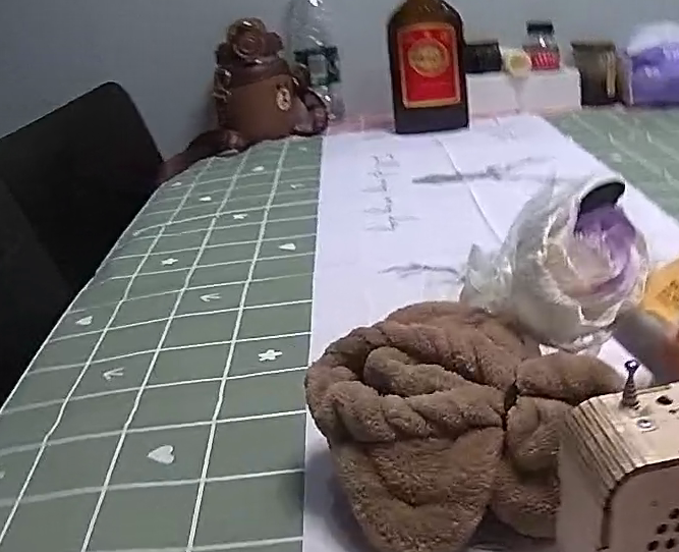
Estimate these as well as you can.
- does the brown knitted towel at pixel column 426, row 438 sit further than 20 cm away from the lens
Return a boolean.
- true
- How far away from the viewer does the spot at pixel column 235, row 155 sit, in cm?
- I'd say 101.0 cm.
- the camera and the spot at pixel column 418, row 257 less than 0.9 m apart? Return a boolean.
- true
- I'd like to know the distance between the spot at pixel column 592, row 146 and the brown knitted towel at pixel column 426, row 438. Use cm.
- approx 65.9 cm
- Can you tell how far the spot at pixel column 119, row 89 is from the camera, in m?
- That's 0.967 m.
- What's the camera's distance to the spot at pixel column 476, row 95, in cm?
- The spot at pixel column 476, row 95 sits about 104.6 cm away.
